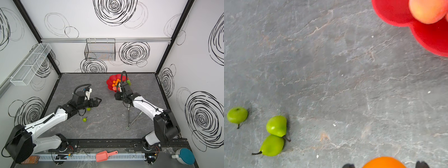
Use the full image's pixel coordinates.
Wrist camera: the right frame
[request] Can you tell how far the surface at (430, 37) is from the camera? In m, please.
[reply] 0.164 metres
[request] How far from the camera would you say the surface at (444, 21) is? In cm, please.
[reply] 17.6 centimetres
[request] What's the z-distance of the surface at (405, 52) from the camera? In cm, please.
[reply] 22.5 centimetres
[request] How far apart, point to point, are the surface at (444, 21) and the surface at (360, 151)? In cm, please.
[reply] 19.2 centimetres
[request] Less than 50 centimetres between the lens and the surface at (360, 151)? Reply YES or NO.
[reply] YES
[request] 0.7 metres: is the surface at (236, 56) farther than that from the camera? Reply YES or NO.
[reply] NO
